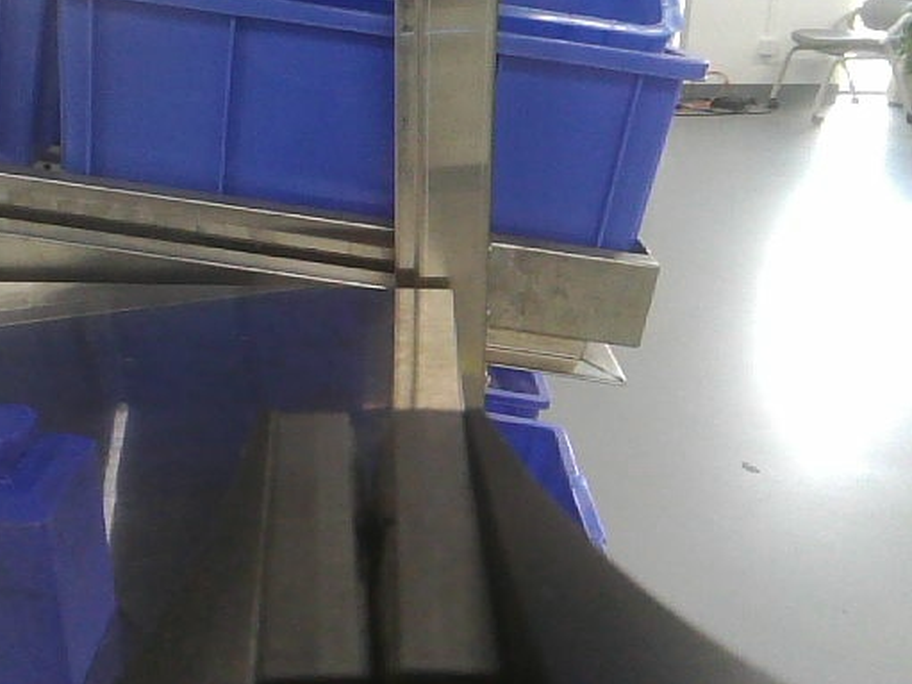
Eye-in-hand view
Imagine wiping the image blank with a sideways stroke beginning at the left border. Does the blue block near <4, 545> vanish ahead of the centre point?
yes
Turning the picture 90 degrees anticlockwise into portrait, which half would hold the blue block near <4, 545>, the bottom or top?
bottom
